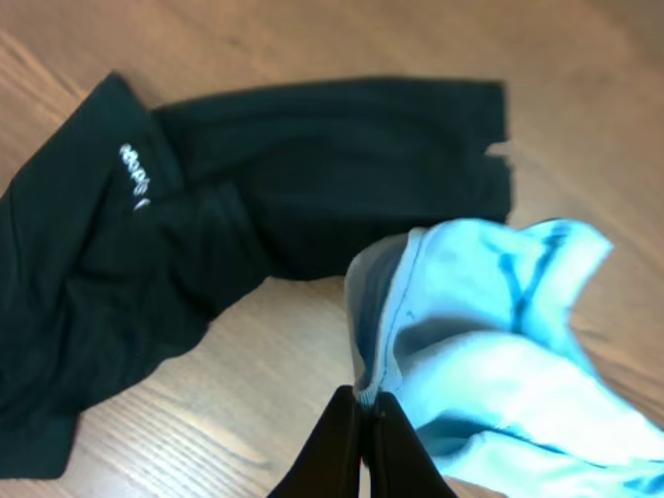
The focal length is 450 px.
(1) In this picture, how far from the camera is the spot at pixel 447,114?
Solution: approximately 15.9 inches
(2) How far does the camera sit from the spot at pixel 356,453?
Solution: approximately 2.9 inches
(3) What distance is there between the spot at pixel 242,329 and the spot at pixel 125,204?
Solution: approximately 5.6 inches
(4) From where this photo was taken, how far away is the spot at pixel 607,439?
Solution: approximately 15.8 inches
